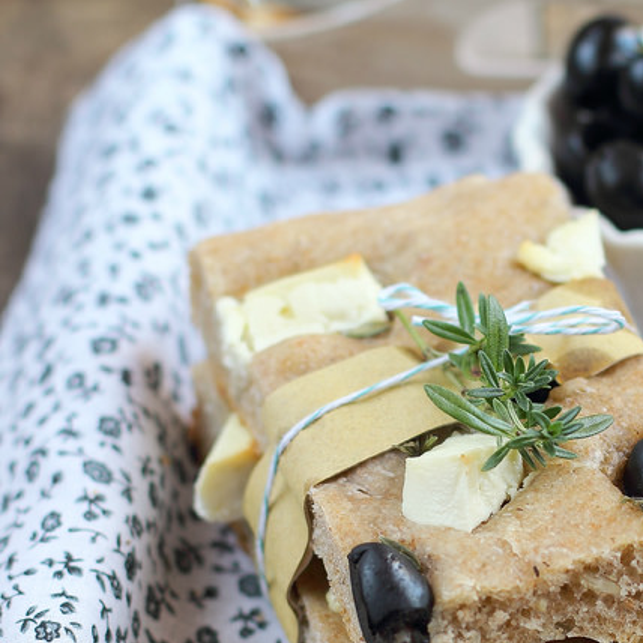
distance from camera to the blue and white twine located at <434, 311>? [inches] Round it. 17 in
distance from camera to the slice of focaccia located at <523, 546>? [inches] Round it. 15 in
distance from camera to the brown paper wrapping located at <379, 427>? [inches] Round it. 16 in
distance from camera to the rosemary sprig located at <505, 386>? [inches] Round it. 16 in
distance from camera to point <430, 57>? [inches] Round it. 22 in
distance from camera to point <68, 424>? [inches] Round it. 17 in
